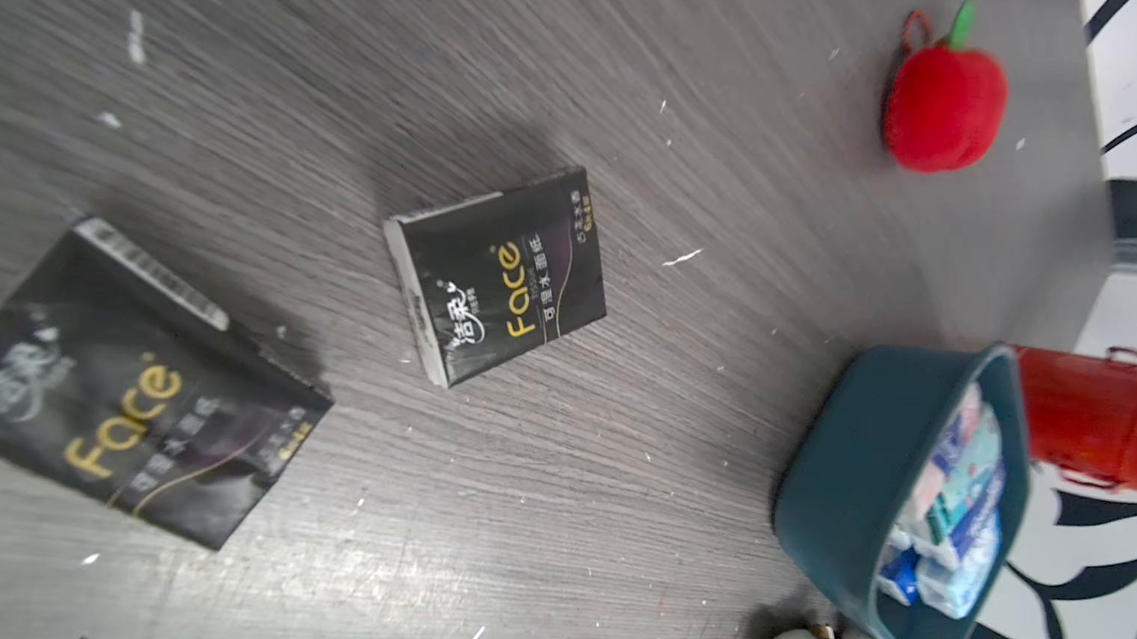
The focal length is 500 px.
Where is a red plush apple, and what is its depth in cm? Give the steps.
Pixel: (949, 84)
Opposite edges: (920, 49), (969, 165)
Span in pixels = √((969 − 920)² + (165 − 49)²) = 126 px
True span ≈ 6.3 cm
Distance = focal length × true span ÷ span in pixels = 500 × 6.3 ÷ 126 = 25.0 cm
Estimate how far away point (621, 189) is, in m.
0.19
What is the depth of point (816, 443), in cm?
29.2
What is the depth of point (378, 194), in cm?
14.4
